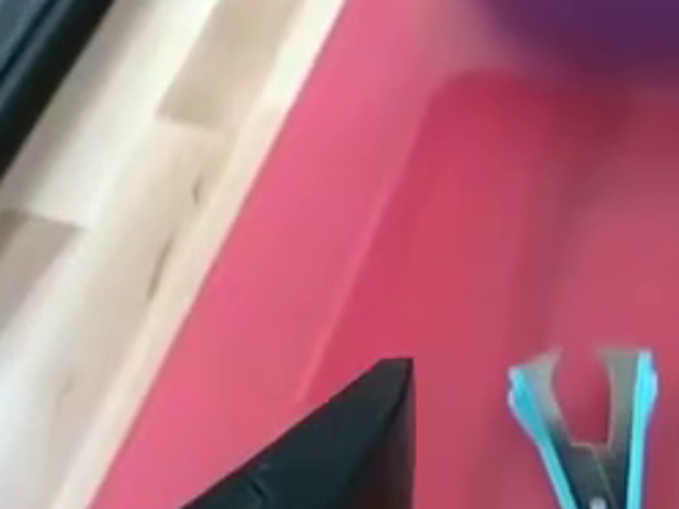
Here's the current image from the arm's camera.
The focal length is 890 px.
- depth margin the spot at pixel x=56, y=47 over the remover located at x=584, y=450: 6.0 inches
